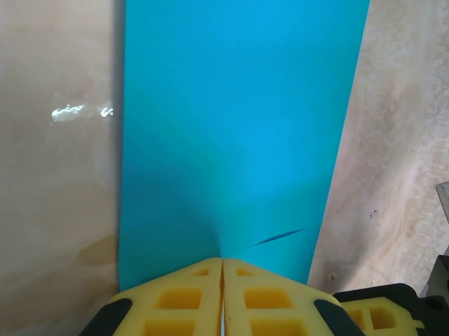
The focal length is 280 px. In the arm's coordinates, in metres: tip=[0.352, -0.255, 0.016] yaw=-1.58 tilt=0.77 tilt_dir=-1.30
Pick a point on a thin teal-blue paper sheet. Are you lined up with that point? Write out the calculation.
Thin teal-blue paper sheet: at (237, 85)
Spot straight below the gripper: (218, 268)
Offset right in the image ≈ 0.007 m
Offset up in the image ≈ 0.061 m
Image right, in the arm's axes = (cos(yaw), sin(yaw)) = (cos(-1.58), sin(-1.58)) = (-0.009, -1.000)
Image up, in the arm's axes = (-sin(yaw), cos(yaw)) = (1.000, -0.009)
Move = offset right × image right + offset up × image up = 0.007 × (-0.009, -1.000) + 0.061 × (1.000, -0.009) = (0.061, -0.008) m
Goal = tip + move = (0.352, -0.255) + (0.061, -0.008) = (0.413, -0.263) m
Distance to move = √(0.061² + (-0.008)²) = 0.062 m
Lined up (within 0.02 m)? 0.062 ≥ 0.02, so no
